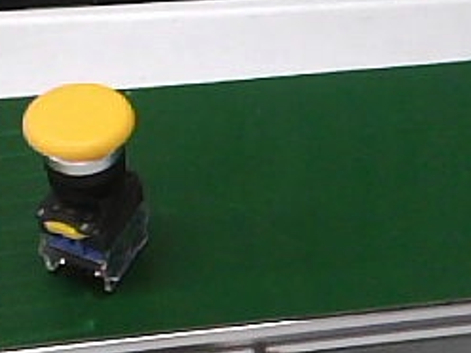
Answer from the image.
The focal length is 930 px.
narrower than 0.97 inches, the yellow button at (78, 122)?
No.
